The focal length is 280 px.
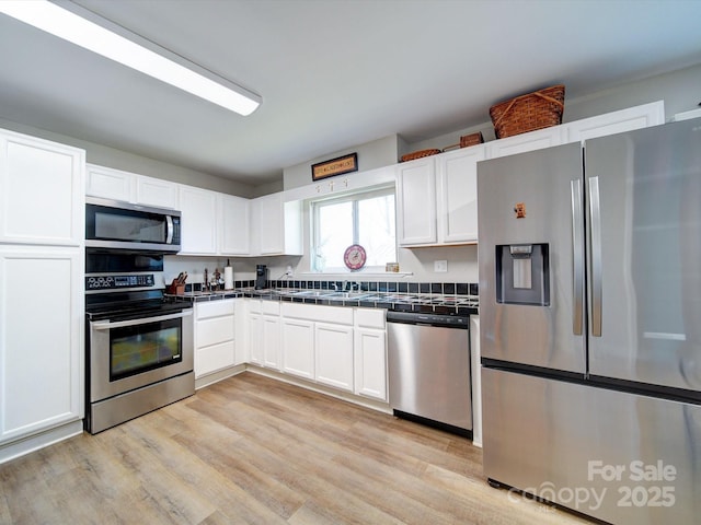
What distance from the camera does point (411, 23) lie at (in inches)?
57.9

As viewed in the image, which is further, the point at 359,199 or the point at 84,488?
the point at 359,199

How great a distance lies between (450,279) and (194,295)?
2580 millimetres

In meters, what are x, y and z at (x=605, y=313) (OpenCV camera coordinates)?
(1.15, 0.23, 1.27)

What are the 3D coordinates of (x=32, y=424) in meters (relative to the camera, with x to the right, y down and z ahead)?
(-2.12, 1.09, 1.87)

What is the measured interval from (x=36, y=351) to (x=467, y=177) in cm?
334

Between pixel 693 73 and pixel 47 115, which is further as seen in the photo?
pixel 47 115

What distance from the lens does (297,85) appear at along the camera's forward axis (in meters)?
1.96

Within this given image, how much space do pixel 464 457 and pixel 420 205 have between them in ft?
6.13

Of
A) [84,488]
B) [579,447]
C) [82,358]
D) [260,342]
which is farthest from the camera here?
[260,342]

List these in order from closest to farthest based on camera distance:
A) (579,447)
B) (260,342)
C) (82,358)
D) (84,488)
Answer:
(579,447), (84,488), (82,358), (260,342)

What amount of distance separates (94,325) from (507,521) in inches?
113

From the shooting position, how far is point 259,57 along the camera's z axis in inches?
66.1

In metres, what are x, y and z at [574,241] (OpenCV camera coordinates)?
(1.06, -0.10, 1.33)

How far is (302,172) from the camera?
11.3ft

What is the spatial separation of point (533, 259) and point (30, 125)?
398 cm

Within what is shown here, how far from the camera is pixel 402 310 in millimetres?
2180

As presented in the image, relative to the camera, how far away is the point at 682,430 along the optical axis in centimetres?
114

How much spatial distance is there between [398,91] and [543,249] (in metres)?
1.49

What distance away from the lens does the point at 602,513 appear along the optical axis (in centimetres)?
128

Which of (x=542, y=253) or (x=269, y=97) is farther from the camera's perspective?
(x=269, y=97)

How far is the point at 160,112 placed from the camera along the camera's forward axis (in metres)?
2.23

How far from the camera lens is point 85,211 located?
231cm
